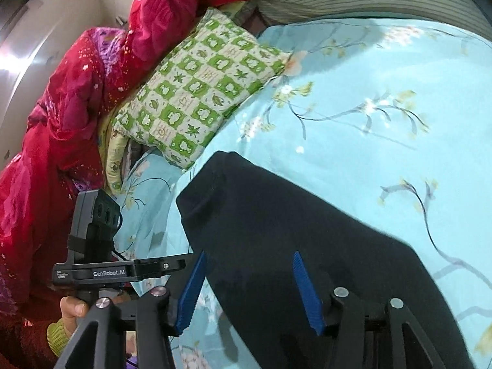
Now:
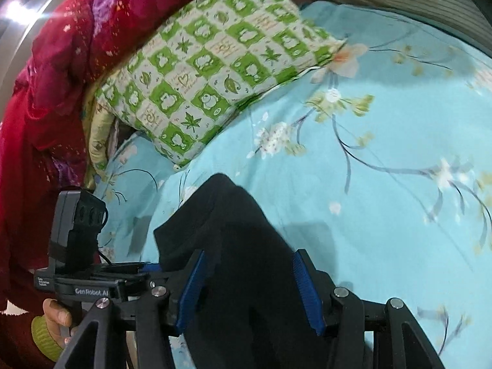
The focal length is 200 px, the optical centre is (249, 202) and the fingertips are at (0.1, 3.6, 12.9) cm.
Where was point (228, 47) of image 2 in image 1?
[211, 74]
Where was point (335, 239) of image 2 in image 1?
[303, 166]
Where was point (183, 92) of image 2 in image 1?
[184, 110]
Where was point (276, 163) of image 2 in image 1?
[257, 140]
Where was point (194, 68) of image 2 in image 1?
[189, 92]
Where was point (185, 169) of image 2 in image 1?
[192, 167]
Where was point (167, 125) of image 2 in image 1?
[175, 135]
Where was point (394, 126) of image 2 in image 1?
[329, 93]
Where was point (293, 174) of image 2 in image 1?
[269, 142]
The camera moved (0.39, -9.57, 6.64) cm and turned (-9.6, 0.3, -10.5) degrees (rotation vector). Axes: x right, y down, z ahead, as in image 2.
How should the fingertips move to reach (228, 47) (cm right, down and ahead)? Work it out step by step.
In image 1: (211, 74)
Lens distortion: large, but it has little effect on this depth
With the camera's turn undone = (211, 74) rotated by (9.6, -0.3, 10.5) degrees = (235, 15)
Disparity in y = 15 - 47 = -32 px
Pixels from centre = 15 - 202 = -187 px
Depth = (focal length × move down - pixels from centre × move ahead) / disparity = (200 × (-9.57) - (-187) × 6.64) / (-32) = (-1914 - (-1241.68)) / (-32) = -672.32 / (-32) = 21.0 cm
Right of the camera ≈ -2.8 cm
Down from the camera ≈ -21.1 cm
From the fingertips = (right, down, depth) - fingertips = (-2.8, -21.1, 21.0) - (0.1, 3.6, 12.9) = (-2.9, -24.7, 8.1) cm
Would closing now pinch that exact spot? no
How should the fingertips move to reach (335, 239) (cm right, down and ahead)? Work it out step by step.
In image 1: (303, 166)
Lens distortion: small
With the camera's turn undone = (303, 166) rotated by (9.6, -0.3, 10.5) degrees = (313, 141)
Disparity in y = 141 - 239 = -98 px
Pixels from centre = 141 - 202 = -61 px
Depth = (focal length × move down - pixels from centre × move ahead) / disparity = (200 × (-9.57) - (-61) × 6.64) / (-98) = (-1914 - (-405.04)) / (-98) = -1508.96 / (-98) = 15.4 cm
Right of the camera ≈ 7.1 cm
Down from the camera ≈ 3.0 cm
From the fingertips = (right, down, depth) - fingertips = (7.1, 3.0, 15.4) - (0.1, 3.6, 12.9) = (7.0, -0.6, 2.5) cm
Would closing now pinch that exact spot? no
